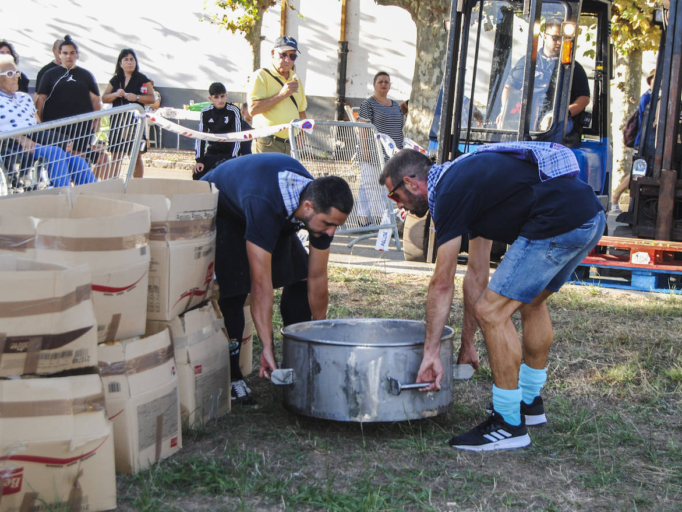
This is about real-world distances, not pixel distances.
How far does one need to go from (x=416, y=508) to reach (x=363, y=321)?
1.44m

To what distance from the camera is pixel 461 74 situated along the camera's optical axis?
7.71 metres

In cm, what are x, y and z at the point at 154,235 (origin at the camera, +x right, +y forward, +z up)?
(-79, 347, 9)

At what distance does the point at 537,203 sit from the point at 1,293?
217 centimetres

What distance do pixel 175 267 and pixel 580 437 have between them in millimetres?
2012

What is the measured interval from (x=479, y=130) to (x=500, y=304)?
14.8 ft

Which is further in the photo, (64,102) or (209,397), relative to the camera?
(64,102)

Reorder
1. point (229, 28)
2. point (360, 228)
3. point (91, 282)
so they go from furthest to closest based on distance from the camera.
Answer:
point (229, 28)
point (360, 228)
point (91, 282)

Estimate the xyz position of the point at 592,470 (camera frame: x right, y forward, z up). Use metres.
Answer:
(1.06, 3.48, -0.90)

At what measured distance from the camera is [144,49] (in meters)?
21.5

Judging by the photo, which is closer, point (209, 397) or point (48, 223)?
point (48, 223)

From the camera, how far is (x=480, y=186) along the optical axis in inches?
135

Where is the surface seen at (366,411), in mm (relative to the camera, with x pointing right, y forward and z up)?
(111, 3561, -672)

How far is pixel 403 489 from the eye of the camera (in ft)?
10.4

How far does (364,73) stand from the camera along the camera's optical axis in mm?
20750

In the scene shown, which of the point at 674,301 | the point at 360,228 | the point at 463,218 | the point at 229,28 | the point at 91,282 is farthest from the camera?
the point at 229,28

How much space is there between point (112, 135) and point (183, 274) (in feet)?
6.86

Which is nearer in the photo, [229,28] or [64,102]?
[64,102]

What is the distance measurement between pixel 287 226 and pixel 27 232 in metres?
1.44

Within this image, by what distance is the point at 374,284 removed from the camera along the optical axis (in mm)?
6933

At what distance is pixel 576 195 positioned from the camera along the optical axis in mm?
3563

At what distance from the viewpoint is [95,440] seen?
2.70 meters

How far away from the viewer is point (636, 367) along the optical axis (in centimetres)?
491
